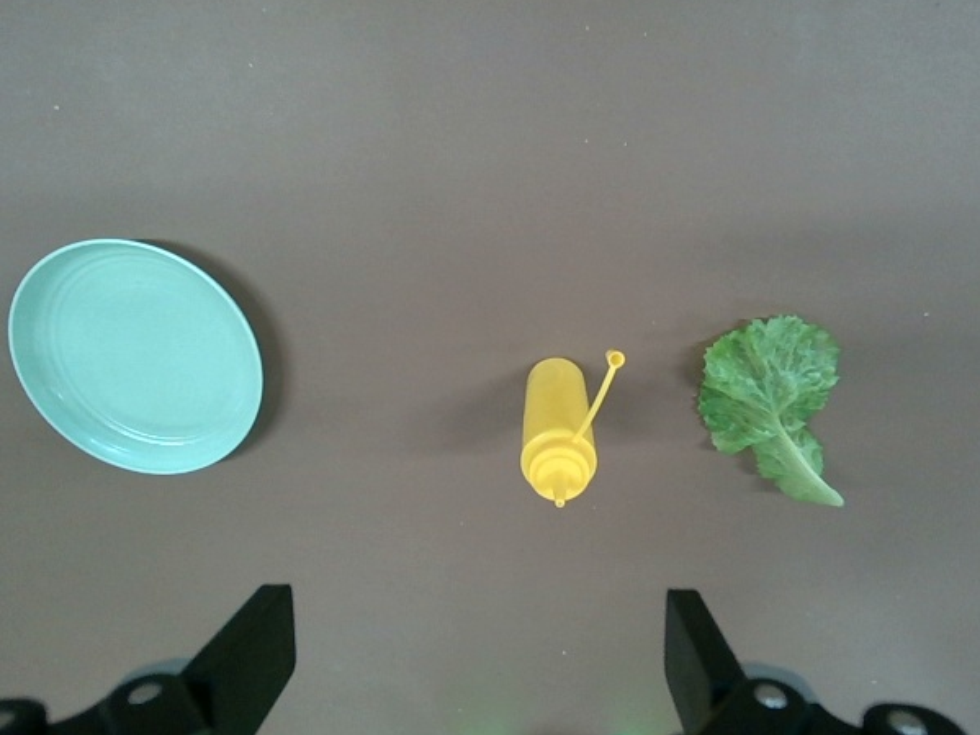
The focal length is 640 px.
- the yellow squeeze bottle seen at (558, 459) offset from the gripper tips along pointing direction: 9 inches
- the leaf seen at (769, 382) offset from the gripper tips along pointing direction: 13 inches
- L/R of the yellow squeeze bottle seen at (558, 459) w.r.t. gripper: right
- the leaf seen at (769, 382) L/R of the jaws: right
